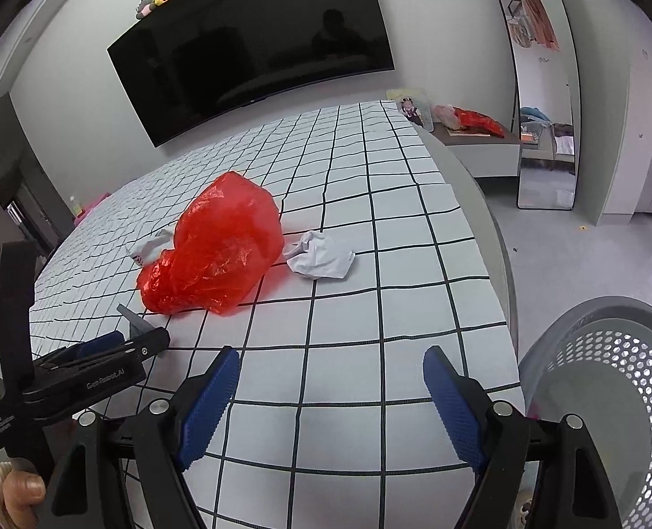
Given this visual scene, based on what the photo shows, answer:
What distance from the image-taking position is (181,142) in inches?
55.17

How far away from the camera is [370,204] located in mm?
254

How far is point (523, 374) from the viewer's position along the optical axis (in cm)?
13.6

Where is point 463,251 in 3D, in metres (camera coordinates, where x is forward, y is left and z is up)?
(0.185, -0.101, 0.011)

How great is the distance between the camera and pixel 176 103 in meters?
1.170

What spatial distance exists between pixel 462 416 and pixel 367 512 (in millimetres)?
77

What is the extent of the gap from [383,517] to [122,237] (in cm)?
55.4

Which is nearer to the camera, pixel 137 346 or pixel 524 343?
pixel 137 346

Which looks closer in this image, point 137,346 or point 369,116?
point 137,346

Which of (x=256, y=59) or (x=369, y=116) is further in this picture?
(x=256, y=59)

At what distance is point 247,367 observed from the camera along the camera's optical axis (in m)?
0.168

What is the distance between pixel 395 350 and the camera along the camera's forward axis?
0.491 feet

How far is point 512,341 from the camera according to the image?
132 millimetres

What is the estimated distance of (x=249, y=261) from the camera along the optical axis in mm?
191

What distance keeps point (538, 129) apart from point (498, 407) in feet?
4.996

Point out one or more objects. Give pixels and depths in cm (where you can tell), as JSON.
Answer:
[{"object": "perforated grey basket", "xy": [622, 405]}, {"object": "crumpled white paper", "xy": [323, 254], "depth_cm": 19.3}, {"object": "dark television", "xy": [258, 59], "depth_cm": 102.5}, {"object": "tall mirror", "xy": [546, 126]}]

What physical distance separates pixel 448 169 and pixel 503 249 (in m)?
0.126

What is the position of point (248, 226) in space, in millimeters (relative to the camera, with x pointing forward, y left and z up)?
(181, 52, 26)
